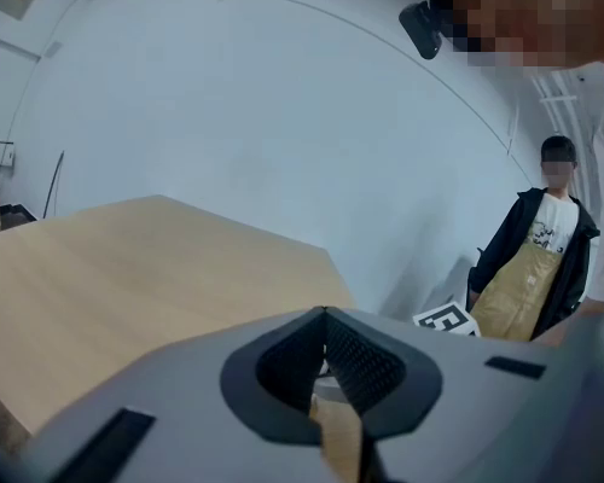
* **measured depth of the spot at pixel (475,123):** 0.841 m.
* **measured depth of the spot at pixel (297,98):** 0.756 m.
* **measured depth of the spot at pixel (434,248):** 1.149 m.
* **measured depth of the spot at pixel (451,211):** 1.064 m.
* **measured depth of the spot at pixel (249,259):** 0.647 m.
